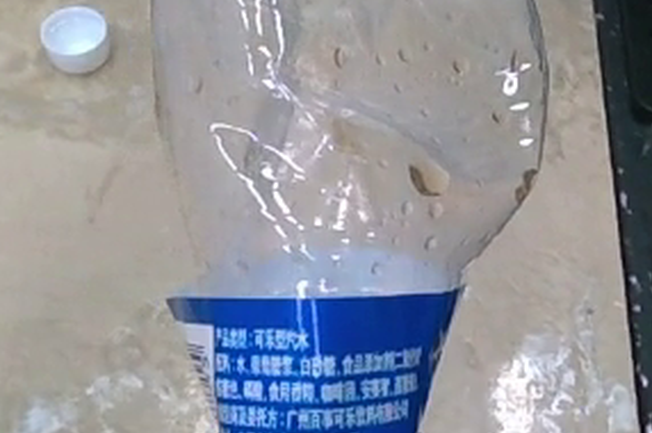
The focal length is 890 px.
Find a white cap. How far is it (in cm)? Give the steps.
Position in the image: (74, 33)
Opposite edges: (76, 7), (76, 74)
Size in the image = 74 - 7 = 67 px
True size: about 3.3 cm
Depth = focal length * true size / size in the image = 890 * 3.3 / 67 = 43.8 cm
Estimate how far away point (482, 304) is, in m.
0.381
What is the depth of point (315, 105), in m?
0.104
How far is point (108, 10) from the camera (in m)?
0.447
